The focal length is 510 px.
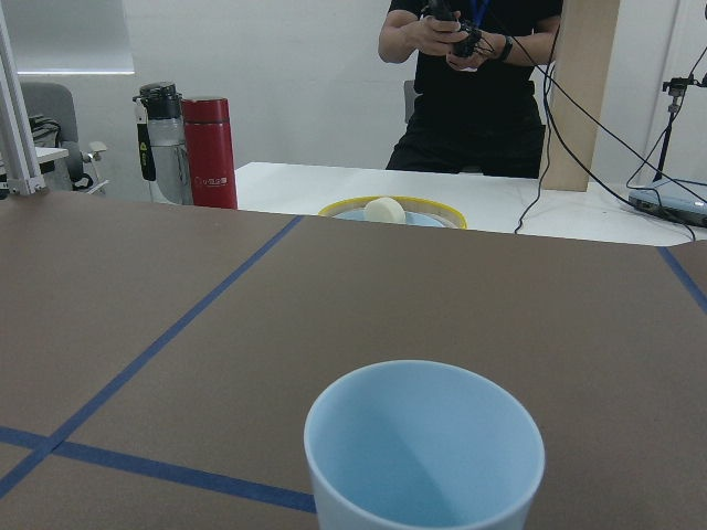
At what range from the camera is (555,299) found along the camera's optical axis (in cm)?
43.1

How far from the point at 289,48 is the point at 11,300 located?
2.185 m

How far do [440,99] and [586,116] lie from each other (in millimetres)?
512

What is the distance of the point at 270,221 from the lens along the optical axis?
612 millimetres

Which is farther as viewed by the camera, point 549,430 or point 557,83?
point 557,83

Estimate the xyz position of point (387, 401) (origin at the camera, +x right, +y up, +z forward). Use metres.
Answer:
(0.013, -0.053, 0.203)

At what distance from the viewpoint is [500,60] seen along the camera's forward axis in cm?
131.2

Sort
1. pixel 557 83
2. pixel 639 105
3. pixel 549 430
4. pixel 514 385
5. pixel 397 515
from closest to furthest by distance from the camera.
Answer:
pixel 397 515, pixel 549 430, pixel 514 385, pixel 557 83, pixel 639 105

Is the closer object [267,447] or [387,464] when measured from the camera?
[387,464]

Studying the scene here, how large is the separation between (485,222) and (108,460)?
77.3cm

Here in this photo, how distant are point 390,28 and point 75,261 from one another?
4.087ft

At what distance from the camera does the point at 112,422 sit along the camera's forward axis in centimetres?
29.7

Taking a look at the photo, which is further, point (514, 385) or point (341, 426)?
point (514, 385)

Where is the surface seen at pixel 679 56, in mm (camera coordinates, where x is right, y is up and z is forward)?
(1331, 858, 2078)

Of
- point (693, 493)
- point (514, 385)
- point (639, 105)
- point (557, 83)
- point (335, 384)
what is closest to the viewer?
point (335, 384)

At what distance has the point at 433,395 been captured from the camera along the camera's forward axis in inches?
7.97

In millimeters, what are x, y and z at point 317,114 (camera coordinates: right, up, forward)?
(-173, 735, 2465)

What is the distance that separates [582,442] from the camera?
28.1cm

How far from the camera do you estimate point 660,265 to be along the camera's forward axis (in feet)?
1.624

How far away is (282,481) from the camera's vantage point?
0.258 m

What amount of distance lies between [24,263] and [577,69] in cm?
100.0

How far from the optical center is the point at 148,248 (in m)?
0.535

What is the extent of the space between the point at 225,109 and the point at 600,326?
548 millimetres
